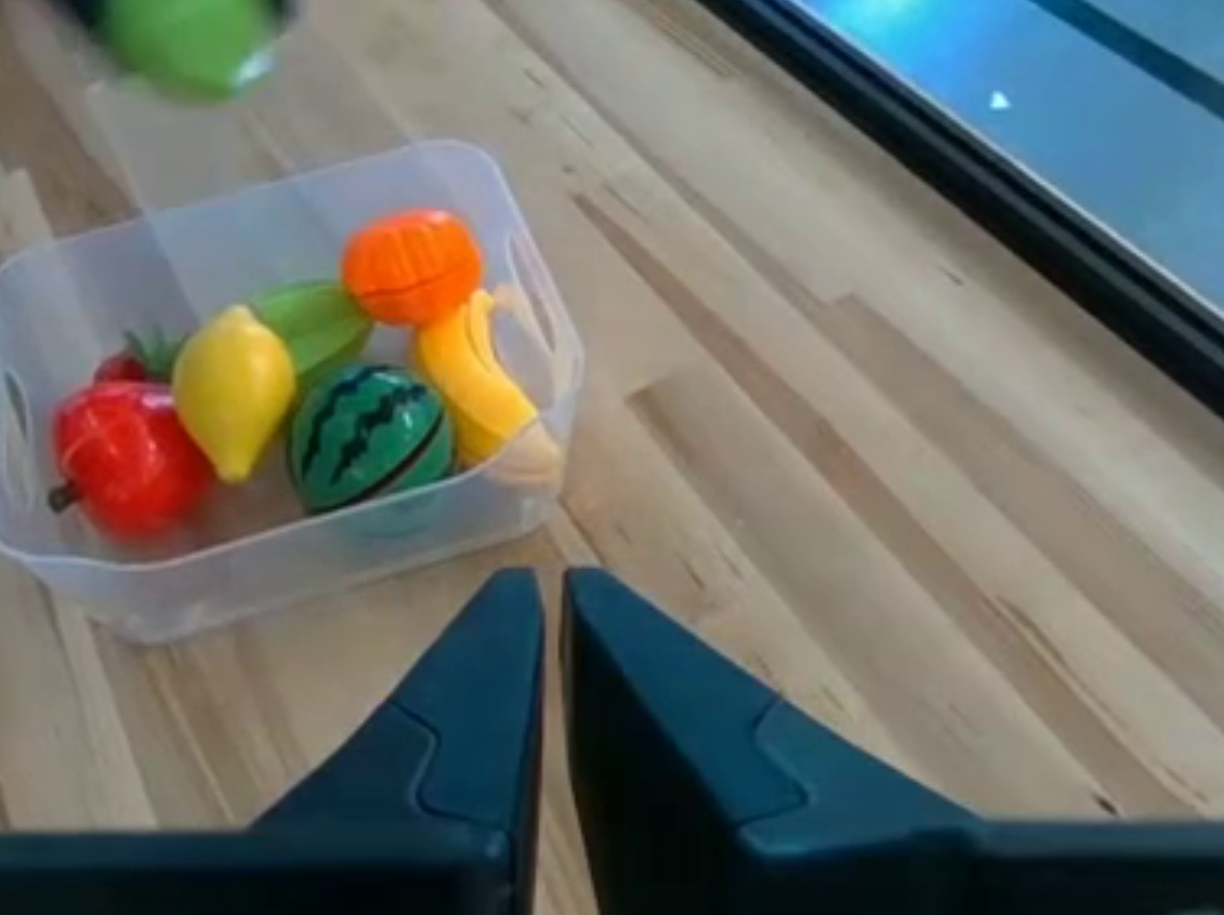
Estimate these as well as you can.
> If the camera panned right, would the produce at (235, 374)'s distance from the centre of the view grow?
yes
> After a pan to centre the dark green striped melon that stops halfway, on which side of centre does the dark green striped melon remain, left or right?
left
